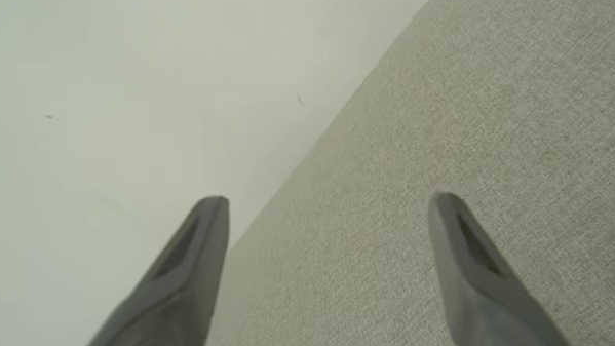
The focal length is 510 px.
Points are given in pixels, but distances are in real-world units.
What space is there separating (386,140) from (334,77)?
1.001 ft

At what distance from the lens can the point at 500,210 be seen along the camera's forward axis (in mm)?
217

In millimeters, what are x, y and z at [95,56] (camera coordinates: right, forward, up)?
(-246, 613, 135)

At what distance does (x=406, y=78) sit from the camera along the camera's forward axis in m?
0.368

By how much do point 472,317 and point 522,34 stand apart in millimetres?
229

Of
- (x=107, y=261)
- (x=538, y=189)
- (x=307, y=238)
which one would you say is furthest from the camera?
(x=107, y=261)

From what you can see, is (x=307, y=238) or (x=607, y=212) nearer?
(x=607, y=212)

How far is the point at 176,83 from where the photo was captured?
63.1 cm

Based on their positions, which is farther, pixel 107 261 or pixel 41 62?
pixel 107 261

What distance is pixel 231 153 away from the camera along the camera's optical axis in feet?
2.229

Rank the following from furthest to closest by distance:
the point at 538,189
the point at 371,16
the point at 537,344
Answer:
the point at 371,16, the point at 538,189, the point at 537,344

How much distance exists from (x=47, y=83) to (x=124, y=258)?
27.3 centimetres

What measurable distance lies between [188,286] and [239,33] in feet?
1.803

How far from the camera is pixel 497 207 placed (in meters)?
0.220

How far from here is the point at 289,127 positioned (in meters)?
0.662

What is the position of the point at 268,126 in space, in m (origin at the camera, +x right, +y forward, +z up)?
(-0.049, 0.660, 0.060)

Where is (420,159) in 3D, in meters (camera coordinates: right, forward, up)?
(0.066, 0.290, 0.008)

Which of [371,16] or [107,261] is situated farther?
[107,261]

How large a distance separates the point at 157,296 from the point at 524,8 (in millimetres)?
268

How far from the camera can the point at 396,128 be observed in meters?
0.337

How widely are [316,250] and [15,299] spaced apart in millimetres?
663

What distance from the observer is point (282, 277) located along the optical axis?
0.374m

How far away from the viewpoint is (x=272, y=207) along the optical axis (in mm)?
486
